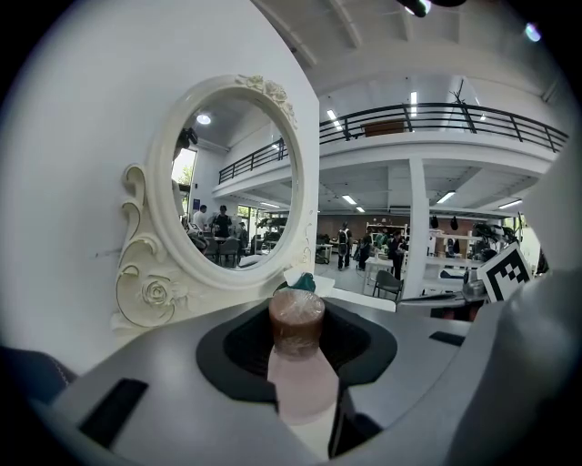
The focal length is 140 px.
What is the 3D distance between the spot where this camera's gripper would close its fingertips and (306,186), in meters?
0.530

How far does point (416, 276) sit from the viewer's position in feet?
5.117

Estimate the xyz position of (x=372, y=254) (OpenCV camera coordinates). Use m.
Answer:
(2.319, 0.637, 3.585)

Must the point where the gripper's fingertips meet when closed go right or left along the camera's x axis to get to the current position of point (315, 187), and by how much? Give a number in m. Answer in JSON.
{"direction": "right", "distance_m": 0.113}

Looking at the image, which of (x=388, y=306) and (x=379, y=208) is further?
(x=379, y=208)

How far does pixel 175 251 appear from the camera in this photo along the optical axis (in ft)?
0.696

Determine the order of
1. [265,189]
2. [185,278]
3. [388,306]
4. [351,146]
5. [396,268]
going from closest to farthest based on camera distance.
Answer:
[185,278] < [388,306] < [351,146] < [396,268] < [265,189]

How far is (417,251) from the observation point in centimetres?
158.1

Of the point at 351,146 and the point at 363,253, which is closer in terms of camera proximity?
the point at 351,146

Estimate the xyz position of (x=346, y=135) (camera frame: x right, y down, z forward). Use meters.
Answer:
(1.198, -2.105, 2.493)

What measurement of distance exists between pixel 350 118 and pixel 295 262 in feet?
11.449

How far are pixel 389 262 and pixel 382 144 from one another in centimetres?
235.1

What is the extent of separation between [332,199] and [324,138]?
2.172 metres

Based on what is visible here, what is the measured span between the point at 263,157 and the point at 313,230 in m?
3.969

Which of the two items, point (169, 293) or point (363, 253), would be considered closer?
point (169, 293)

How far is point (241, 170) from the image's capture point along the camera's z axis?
4.277m

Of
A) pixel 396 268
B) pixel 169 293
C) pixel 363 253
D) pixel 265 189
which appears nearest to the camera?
pixel 169 293

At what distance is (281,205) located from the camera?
418.3cm

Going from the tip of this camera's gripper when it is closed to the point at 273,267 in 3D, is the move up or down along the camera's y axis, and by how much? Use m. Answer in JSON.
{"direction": "down", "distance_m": 0.060}

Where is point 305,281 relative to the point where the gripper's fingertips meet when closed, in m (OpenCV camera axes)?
(0.033, 0.096, 0.289)

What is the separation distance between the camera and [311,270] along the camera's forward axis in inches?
27.18

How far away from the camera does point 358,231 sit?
5.139 metres

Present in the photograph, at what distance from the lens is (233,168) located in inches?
174.71

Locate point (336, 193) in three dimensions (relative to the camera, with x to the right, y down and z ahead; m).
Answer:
(1.468, -1.285, 4.326)

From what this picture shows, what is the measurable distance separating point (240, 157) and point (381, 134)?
421.9 cm

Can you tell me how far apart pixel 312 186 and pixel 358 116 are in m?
3.100

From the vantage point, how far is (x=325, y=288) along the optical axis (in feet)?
1.711
